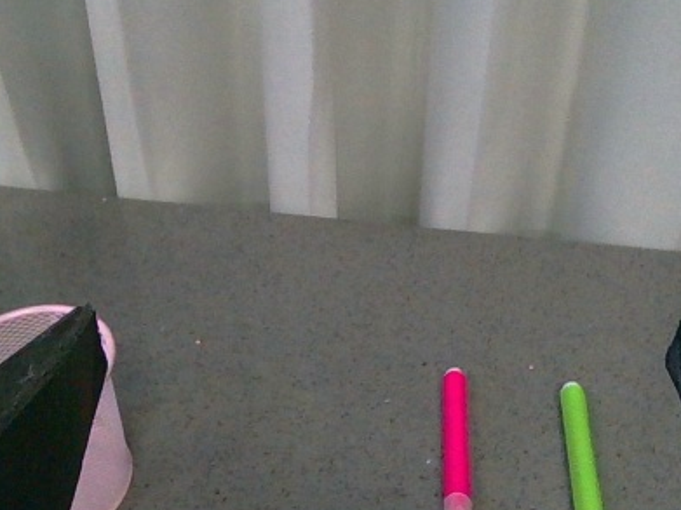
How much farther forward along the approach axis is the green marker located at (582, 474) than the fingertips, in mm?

180 mm.

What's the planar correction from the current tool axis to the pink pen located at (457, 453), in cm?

7.4 cm right; 27.9 cm down.

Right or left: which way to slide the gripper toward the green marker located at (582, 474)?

Right.

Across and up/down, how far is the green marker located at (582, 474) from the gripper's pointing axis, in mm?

142 mm right; 275 mm down.

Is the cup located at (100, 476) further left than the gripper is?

Yes.

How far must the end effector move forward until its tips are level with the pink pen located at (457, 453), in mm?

197 mm.

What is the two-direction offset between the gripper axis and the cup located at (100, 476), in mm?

127 mm left; 260 mm down.

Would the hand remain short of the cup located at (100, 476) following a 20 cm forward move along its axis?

No.

